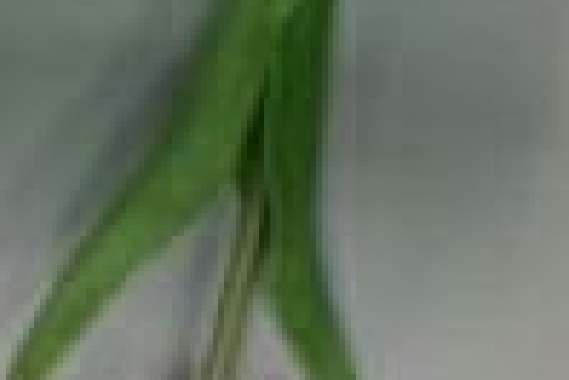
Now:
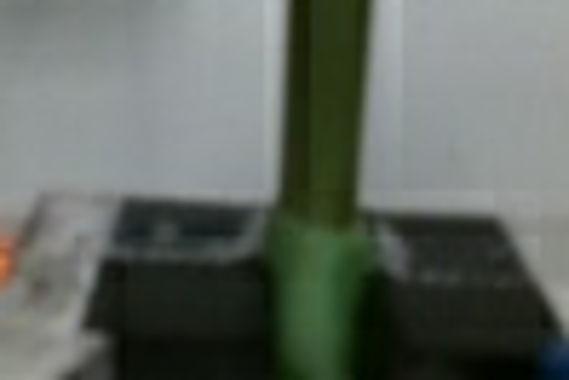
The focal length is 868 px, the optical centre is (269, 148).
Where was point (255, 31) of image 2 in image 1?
out of view
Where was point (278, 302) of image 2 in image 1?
moved
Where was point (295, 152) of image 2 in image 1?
moved
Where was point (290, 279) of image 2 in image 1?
moved
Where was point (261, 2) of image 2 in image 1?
out of view
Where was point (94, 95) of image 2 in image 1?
out of view
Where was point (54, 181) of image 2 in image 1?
out of view
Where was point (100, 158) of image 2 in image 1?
out of view
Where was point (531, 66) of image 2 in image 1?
out of view
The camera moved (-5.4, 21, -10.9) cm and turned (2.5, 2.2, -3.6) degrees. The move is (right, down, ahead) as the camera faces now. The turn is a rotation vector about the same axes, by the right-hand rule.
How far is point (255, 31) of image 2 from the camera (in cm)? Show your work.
Same point in image 1: out of view, so can't triangulate
Estimated depth ≈ 32.2 cm
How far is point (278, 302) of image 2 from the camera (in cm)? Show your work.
Same point in image 1: it moved, so can't triangulate
Estimated depth ≈ 6.5 cm
